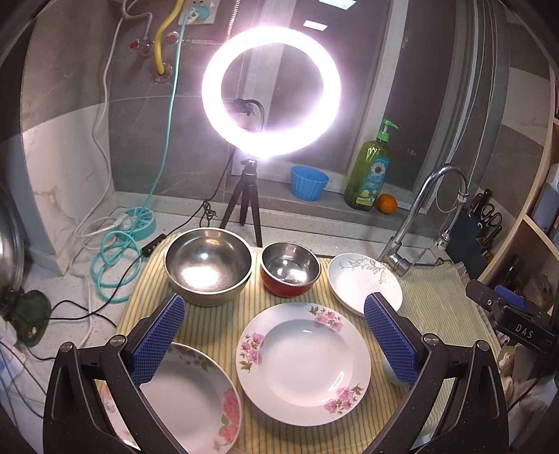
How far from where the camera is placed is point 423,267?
0.525 m

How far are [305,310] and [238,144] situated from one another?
316 mm

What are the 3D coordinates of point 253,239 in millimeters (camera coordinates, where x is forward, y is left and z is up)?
(540, 57, -20)

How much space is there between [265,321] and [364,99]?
654 millimetres

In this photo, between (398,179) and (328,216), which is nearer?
(328,216)

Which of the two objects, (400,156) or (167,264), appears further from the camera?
(400,156)

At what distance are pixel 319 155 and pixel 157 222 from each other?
51.4cm

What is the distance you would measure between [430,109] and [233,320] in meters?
0.892

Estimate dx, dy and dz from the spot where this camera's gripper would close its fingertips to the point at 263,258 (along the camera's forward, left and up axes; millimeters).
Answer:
(246, 22, -12)

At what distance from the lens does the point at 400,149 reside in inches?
25.35

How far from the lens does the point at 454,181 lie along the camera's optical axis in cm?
58.7

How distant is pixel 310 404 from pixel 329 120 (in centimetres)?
47.6

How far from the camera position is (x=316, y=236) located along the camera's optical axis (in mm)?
609

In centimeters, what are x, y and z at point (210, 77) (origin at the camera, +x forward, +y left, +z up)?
(27.7, 10.8, 25.7)

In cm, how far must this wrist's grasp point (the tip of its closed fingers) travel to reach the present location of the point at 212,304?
20.8

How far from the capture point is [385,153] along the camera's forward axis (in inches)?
19.87

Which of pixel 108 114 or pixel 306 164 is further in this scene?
pixel 306 164

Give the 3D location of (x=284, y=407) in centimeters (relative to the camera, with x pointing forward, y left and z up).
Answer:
(20.2, -1.1, -21.8)

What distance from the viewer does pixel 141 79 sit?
13.35 inches

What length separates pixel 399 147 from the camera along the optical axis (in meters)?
0.637

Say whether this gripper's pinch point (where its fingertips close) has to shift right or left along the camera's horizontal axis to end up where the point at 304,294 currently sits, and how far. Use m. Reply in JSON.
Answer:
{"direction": "right", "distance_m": 0.052}

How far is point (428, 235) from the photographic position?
2.182 feet

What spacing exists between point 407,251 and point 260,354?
0.619 metres

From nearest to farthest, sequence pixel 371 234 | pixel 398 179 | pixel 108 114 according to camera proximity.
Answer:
pixel 108 114, pixel 371 234, pixel 398 179

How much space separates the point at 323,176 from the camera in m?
0.598

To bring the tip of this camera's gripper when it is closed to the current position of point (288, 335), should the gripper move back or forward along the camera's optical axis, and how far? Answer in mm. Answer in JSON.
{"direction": "forward", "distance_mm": 177}

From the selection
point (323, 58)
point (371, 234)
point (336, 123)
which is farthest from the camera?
point (371, 234)
